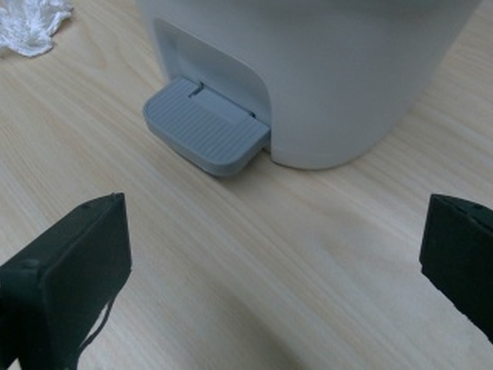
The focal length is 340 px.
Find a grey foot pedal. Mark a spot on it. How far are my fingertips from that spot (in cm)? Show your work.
Where the fingertips would meet: at (272, 204), depth ≈ 11.2 cm
Grey foot pedal: at (208, 128), depth ≈ 17.8 cm
Forward = object depth − fingertip depth = 17.8 − 11.2 = 6.6 cm
Right of the fingertips ≈ -2.9 cm
Down from the fingertips ≈ -3.6 cm
Total distance = √(forward² + right² + down²) = √(6.6² + (-2.9)² + (-3.6)²) = 8.1 cm
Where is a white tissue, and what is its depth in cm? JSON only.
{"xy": [25, 22], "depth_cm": 26.7}
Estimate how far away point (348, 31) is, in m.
0.116
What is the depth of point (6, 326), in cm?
5.8
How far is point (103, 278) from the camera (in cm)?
7.8
